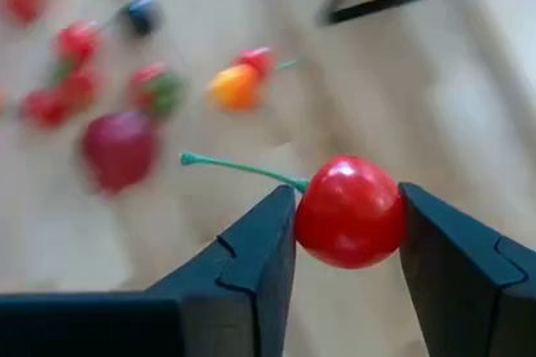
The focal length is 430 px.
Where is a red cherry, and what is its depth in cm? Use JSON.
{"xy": [78, 38], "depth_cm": 27.9}
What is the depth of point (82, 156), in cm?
25.7
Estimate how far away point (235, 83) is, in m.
0.297
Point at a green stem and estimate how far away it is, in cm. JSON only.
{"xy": [191, 157], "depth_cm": 29.9}
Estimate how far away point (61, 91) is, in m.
0.273
